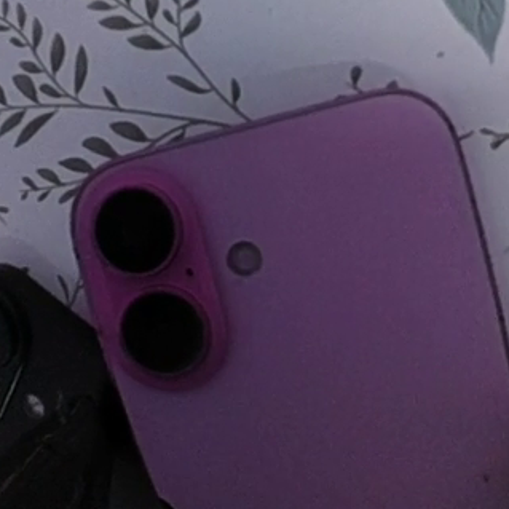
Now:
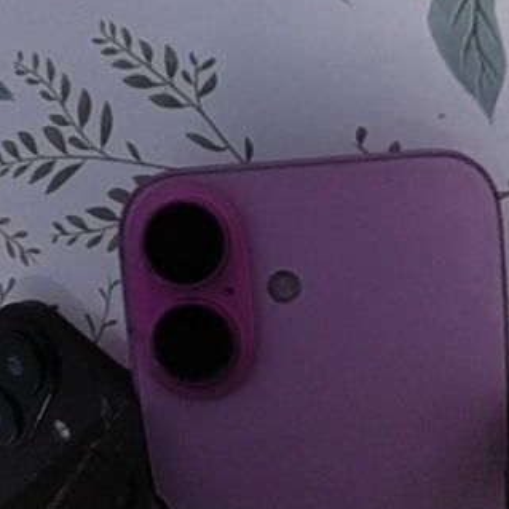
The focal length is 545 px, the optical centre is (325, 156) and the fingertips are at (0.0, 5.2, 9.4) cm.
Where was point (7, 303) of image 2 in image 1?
out of view
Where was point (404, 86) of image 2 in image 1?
[401, 24]
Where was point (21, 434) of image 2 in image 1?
out of view
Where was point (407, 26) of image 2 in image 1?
out of view
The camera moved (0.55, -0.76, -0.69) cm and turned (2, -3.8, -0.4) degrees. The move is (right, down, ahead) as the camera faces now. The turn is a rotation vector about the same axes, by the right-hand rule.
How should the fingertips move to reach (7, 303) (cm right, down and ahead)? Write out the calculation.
Same point in image 1: out of view, so can't triangulate
Depth by eye ≈ 11.1 cm
Right of the camera ≈ -7.5 cm
Down from the camera ≈ 3.5 cm
Offset = (right, down, depth) - fingertips = (-7.5, 3.5, 11.1) - (0.0, 5.2, 9.4) = (-7.5, -1.7, 1.7) cm
Between the fingers? no
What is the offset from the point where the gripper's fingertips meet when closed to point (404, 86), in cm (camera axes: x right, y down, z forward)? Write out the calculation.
Same point in image 1: (401, 24)
Lens distortion: small
Without the rotation = (401, 24) rotated by (-2, 3.8, 0.4) degrees = (438, 43)
Parallax in y = 43 - 86 = -43 px
Pixels from centre = 43 - 156 = -113 px
Depth = (focal length × move down - pixels from centre × move ahead) / parallax = (545 × (-0.76) - (-113) × (-0.69)) / (-43) = (-414.2 - 77.97) / (-43) = -492.17 / (-43) = 11.4 cm
Right of the camera = (x - centre x) × depth / focal length = (404 - 325) × 11.4 / 545 = 1.7 cm
Down from the camera = (y - centre y) × depth / focal length = (86 - 156) × 11.4 / 545 = -1.5 cm
Offset = (right, down, depth) - fingertips = (1.7, -1.5, 11.4) - (0.0, 5.2, 9.4) = (1.7, -6.7, 2.0) cm
Between the fingers? no
